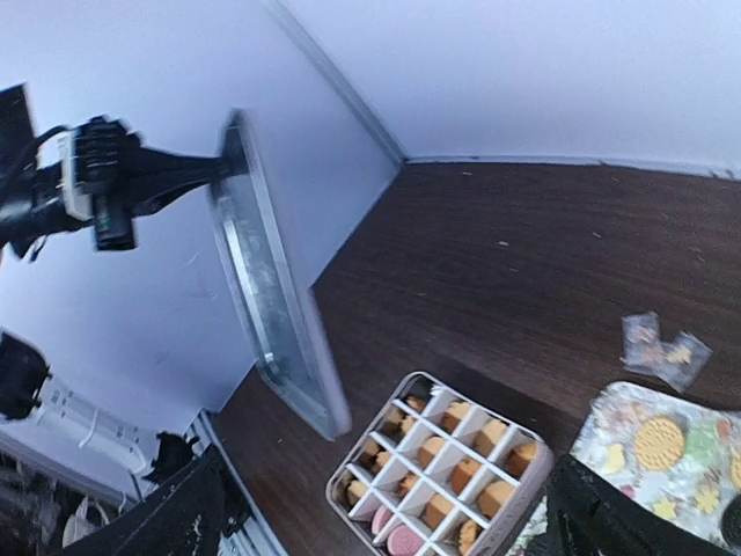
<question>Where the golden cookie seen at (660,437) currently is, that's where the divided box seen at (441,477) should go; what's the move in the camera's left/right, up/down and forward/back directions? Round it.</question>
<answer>18 cm to the right, 6 cm up, 10 cm back</answer>
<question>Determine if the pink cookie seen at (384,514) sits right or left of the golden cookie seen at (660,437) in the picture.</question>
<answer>left</answer>
